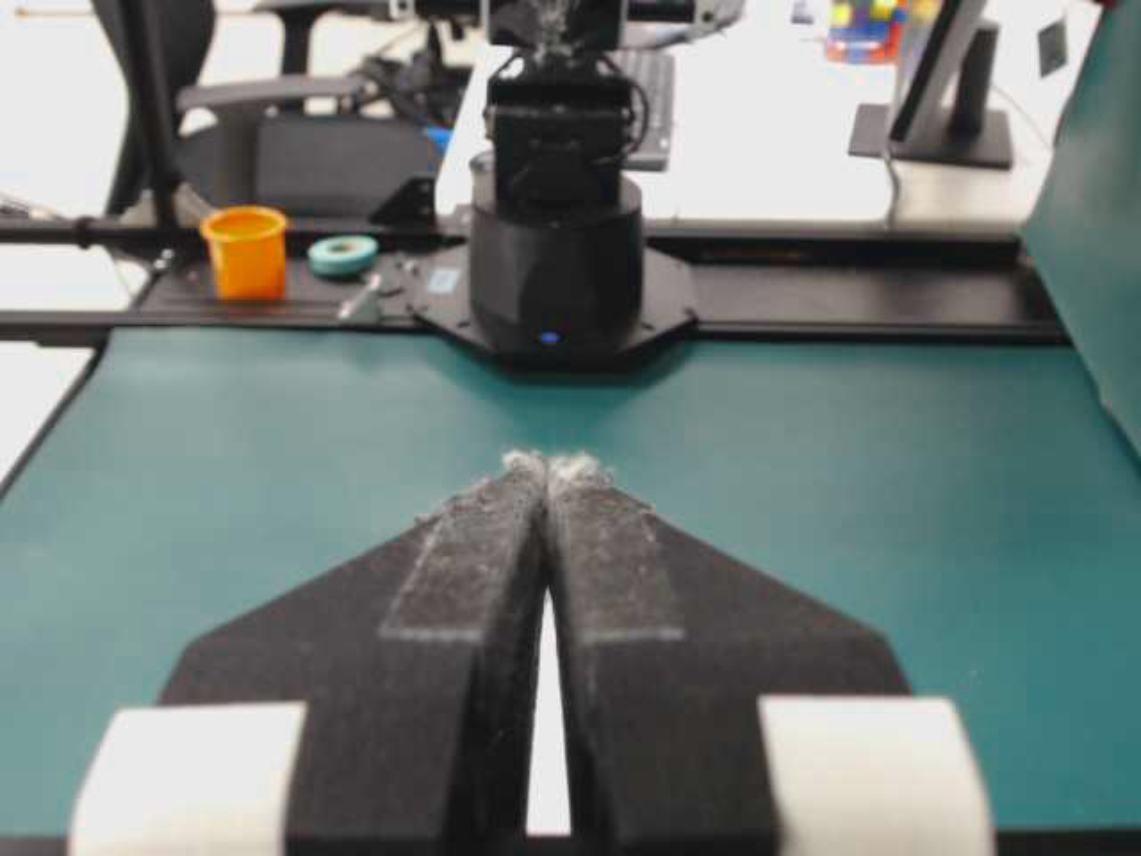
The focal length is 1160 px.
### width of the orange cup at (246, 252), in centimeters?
5.7 centimeters, roughly.

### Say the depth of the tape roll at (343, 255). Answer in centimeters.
The depth is 92.2 centimeters.

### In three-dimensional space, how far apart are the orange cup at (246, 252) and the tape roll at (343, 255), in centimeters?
Looks like 8.2 centimeters.

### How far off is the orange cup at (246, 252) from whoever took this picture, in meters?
About 0.870 meters.

